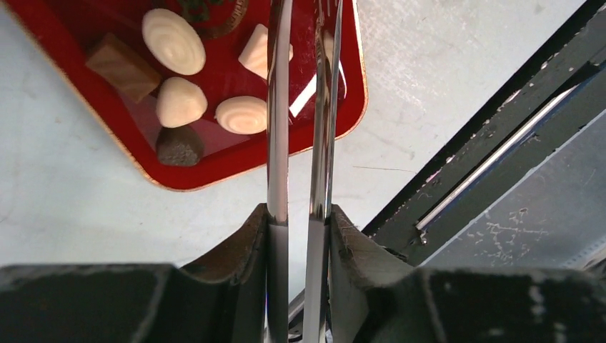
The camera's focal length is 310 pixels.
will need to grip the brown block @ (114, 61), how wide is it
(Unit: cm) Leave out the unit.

2.3

